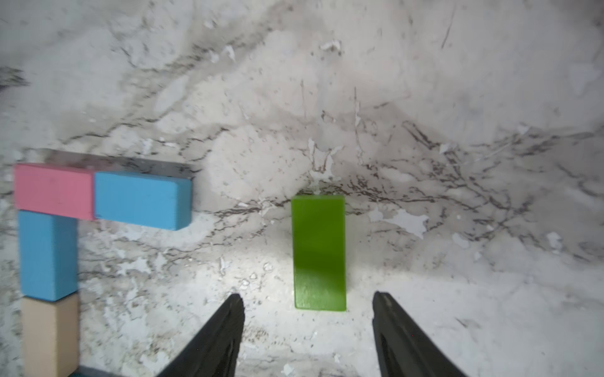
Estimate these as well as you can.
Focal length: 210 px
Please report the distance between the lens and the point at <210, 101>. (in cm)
Roughly 13.2 cm.
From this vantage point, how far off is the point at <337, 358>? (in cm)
Roughly 13.7 cm.
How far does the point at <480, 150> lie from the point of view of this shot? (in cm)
Roughly 11.5 cm.
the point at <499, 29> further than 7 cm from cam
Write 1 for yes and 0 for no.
1
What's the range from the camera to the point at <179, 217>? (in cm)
Roughly 12.9 cm.
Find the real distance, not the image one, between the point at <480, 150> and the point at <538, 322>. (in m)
Roughly 0.097 m.
